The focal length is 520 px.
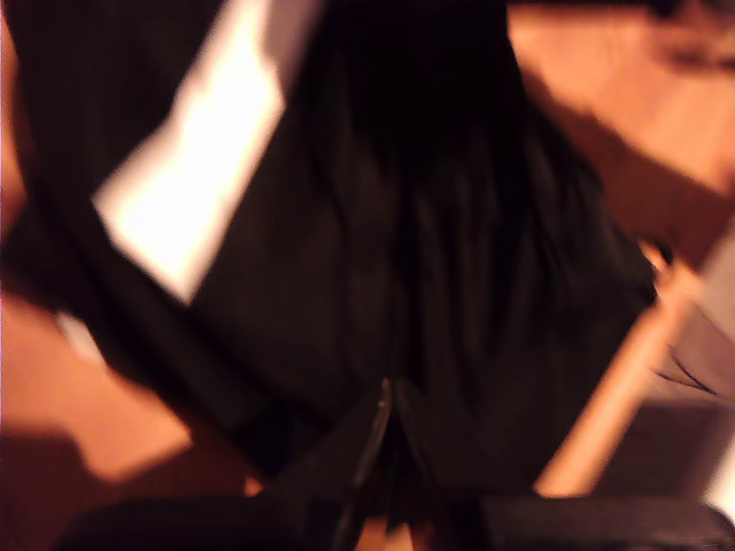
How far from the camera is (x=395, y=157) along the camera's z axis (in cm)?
26.3

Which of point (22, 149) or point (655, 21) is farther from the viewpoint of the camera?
point (655, 21)

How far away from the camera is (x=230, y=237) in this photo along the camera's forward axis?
23.2 centimetres

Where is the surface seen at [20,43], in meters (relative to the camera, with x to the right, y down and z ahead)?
(-0.145, -0.098, 0.209)

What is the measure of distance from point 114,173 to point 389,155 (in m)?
0.125

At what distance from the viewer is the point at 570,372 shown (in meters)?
0.285

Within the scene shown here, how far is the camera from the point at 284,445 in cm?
23.0

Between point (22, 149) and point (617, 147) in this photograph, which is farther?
point (617, 147)

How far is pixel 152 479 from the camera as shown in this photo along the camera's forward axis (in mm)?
218

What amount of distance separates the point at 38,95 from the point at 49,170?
3.1 cm

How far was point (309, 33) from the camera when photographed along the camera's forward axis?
25.2 cm

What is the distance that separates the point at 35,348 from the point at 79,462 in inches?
1.93

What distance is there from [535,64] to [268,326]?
0.711ft

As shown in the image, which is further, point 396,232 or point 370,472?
point 396,232

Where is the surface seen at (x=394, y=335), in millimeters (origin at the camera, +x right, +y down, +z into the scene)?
(7, 24, 251)

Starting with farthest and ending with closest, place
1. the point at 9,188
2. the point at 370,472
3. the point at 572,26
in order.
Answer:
the point at 572,26 > the point at 9,188 > the point at 370,472

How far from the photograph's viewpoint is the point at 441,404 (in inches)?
9.84

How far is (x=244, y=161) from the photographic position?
239mm

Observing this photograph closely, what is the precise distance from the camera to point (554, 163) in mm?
287

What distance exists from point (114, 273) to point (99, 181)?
39 mm

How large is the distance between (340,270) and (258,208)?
47 mm

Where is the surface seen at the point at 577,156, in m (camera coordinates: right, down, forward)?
(0.113, -0.075, 0.300)

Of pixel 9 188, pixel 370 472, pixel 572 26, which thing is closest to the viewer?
pixel 370 472
